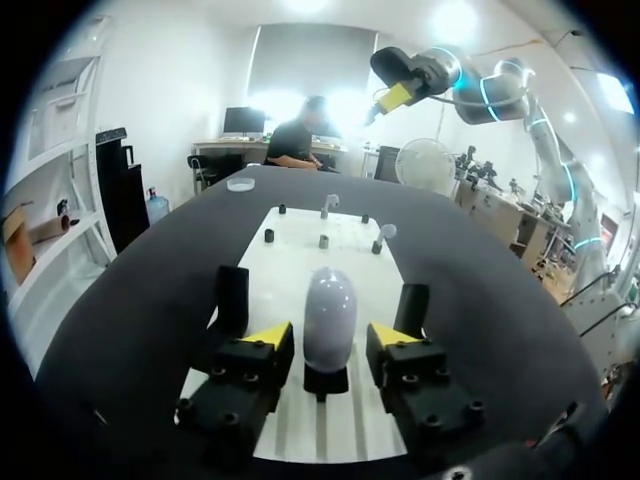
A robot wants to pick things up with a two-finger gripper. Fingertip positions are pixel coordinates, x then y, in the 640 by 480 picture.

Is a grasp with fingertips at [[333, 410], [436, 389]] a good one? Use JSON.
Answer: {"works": false, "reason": "misses"}

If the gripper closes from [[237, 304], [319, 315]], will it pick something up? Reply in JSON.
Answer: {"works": false, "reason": "finger_hits_object"}

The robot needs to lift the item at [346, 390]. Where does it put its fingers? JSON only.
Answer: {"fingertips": [[279, 337], [371, 343]]}

